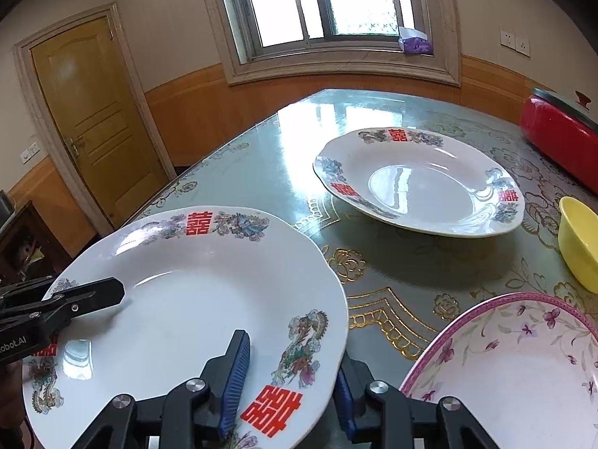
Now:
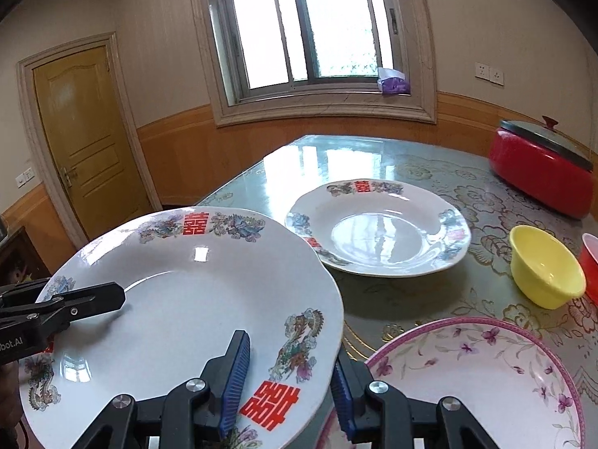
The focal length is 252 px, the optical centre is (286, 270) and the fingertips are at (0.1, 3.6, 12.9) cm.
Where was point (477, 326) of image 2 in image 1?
[540, 305]
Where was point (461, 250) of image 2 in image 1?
[518, 214]
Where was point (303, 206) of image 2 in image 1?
[333, 151]
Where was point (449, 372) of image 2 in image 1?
[507, 358]
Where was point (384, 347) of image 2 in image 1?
[448, 327]
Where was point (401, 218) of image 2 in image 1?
[444, 173]
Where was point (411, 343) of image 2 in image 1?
[476, 321]
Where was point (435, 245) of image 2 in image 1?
[487, 205]
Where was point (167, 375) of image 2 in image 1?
[168, 373]
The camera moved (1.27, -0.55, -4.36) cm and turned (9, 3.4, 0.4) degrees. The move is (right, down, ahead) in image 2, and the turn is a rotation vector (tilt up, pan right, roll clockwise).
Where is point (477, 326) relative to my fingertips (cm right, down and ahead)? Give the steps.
Same point in image 1: (540, 305)
Lens distortion: too large to triangulate
Depth by eye ≈ 14.3 cm
Right of the camera ≈ 14.1 cm
Down from the camera ≈ 4.1 cm
Offset = (right, down, depth) − fingertips = (14.1, 4.1, 14.3) − (0.1, 3.6, 12.9) = (14.0, 0.5, 1.4) cm
Between the fingers? no
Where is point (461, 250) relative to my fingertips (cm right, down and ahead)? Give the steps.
Same point in image 1: (518, 214)
Lens distortion: too large to triangulate
Depth by eye ≈ 18.9 cm
Right of the camera ≈ 16.0 cm
Down from the camera ≈ -1.8 cm
Offset = (right, down, depth) − fingertips = (16.0, -1.8, 18.9) − (0.1, 3.6, 12.9) = (15.9, -5.4, 6.0) cm
Between the fingers? no
